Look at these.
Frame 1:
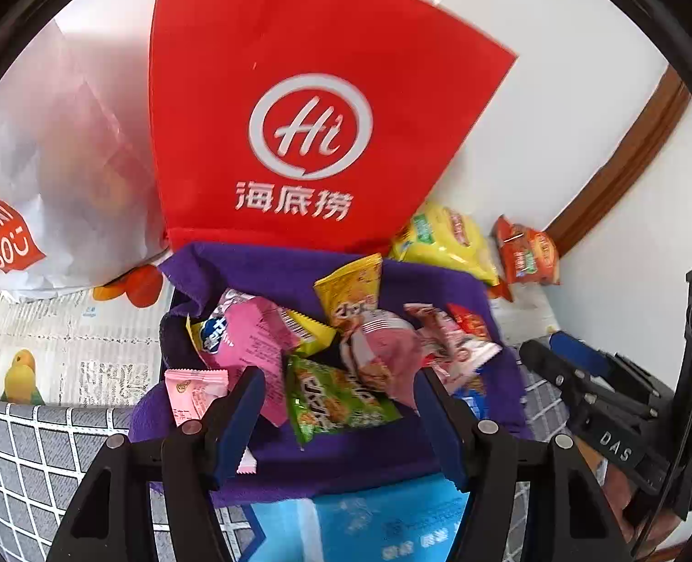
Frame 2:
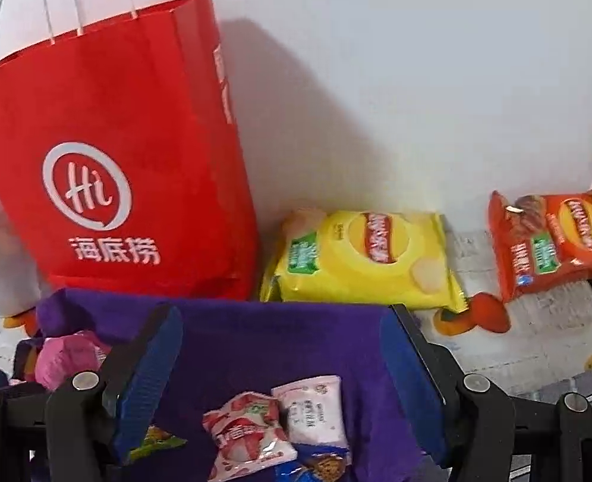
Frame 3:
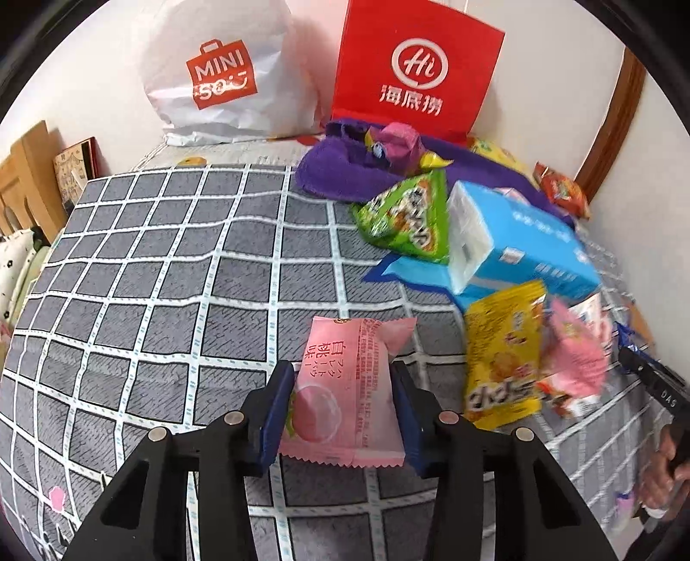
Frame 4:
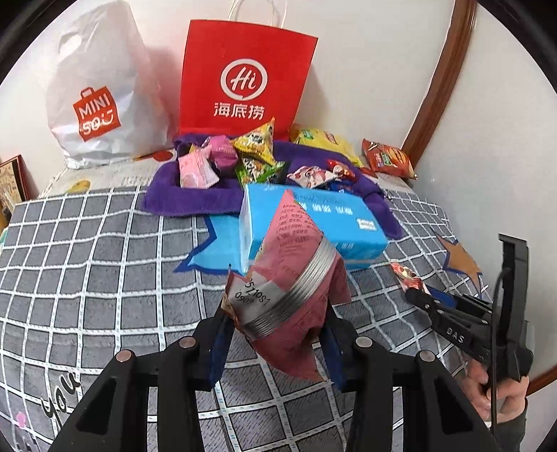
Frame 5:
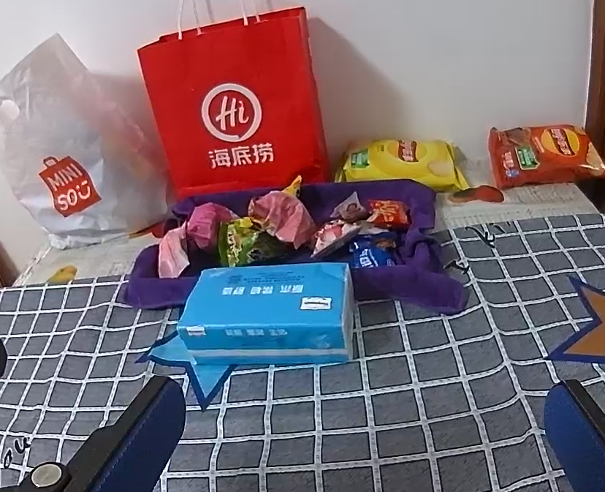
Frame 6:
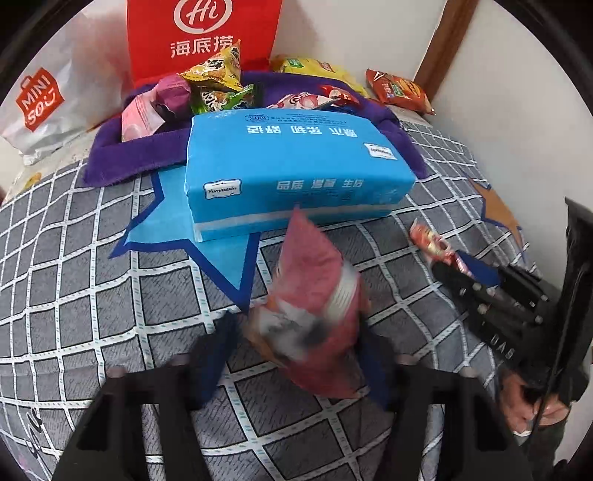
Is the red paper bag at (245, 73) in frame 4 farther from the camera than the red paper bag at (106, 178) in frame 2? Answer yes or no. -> yes
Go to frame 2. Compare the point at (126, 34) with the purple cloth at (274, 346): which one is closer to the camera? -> the point at (126, 34)
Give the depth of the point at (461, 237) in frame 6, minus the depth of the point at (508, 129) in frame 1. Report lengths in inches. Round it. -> -4 in
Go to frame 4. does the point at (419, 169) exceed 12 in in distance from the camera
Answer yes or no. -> yes
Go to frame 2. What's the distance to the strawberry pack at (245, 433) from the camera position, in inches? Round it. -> approx. 9 in
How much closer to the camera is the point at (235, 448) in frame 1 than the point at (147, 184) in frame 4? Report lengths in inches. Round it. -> 9 in
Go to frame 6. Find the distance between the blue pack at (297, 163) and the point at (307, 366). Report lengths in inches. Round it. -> approx. 4 in
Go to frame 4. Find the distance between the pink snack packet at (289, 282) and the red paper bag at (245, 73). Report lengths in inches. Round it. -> approx. 15 in
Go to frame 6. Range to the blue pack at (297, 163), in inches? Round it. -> approx. 5 in
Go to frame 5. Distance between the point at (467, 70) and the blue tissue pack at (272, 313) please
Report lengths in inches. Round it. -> approx. 19 in
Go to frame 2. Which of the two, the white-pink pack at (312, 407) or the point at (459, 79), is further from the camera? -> the point at (459, 79)
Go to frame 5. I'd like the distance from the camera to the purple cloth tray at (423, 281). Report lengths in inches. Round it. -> approx. 17 in
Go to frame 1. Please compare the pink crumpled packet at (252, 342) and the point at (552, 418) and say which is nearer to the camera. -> the pink crumpled packet at (252, 342)
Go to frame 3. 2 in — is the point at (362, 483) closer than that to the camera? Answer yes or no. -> no
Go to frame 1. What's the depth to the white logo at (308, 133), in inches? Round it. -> approx. 7 in
